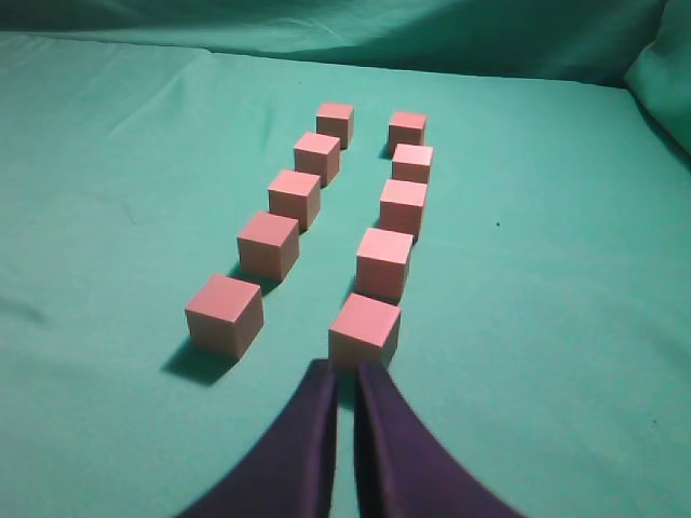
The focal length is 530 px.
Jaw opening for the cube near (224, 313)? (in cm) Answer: Somewhere near 4.4 cm.
